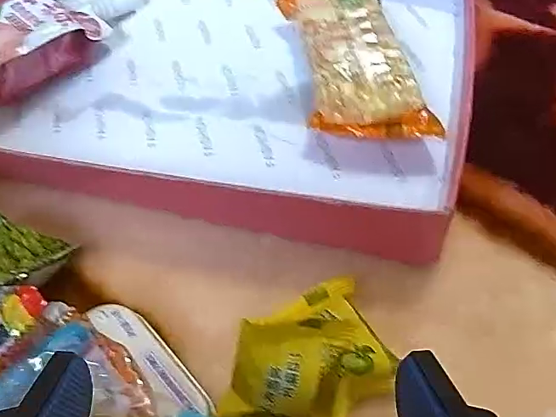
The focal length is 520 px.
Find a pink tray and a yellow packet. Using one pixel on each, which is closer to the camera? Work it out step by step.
Pink tray: pixel (161, 183), depth ~ 17.7 cm
Yellow packet: pixel (305, 374), depth ~ 13.4 cm
Comparison: 13.4 < 17.7
Closer: yellow packet
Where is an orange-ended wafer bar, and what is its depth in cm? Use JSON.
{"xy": [360, 68], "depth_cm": 20.0}
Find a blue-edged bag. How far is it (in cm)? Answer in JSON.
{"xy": [118, 416], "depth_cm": 13.6}
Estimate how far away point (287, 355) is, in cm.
13.4
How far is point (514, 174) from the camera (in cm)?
19.0
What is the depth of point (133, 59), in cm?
25.8
